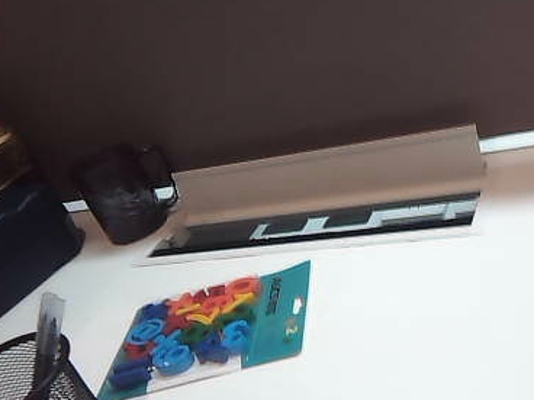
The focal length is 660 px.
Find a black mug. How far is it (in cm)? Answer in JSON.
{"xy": [112, 178], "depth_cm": 75.4}
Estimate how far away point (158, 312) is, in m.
0.603
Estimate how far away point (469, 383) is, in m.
0.427
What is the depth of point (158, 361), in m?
0.536
